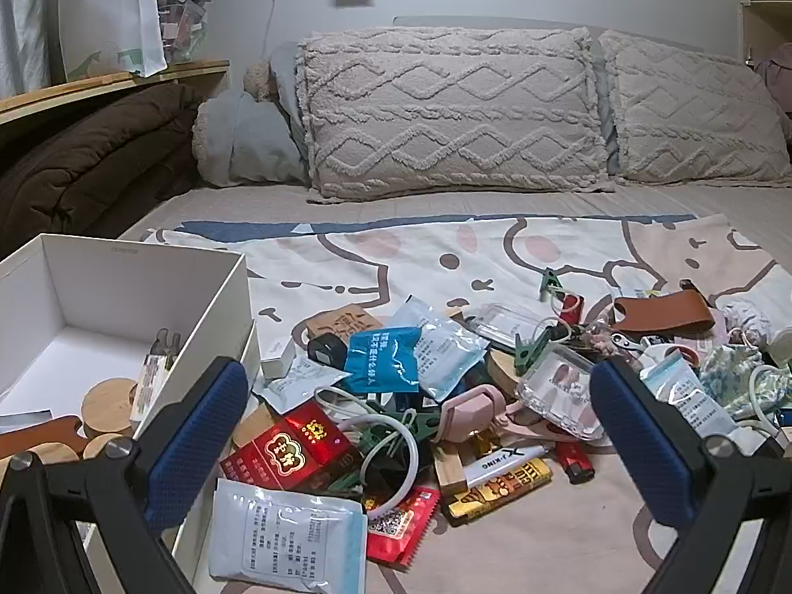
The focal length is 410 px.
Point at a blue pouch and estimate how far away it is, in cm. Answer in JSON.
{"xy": [380, 361], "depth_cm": 32.1}
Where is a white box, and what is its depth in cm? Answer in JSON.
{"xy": [70, 313], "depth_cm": 33.6}
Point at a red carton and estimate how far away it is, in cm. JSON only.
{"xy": [303, 454], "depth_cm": 23.1}
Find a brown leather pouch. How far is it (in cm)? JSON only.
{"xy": [683, 310], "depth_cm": 33.0}
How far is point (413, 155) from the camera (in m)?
0.81
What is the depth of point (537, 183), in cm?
83.5
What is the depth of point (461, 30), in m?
0.83
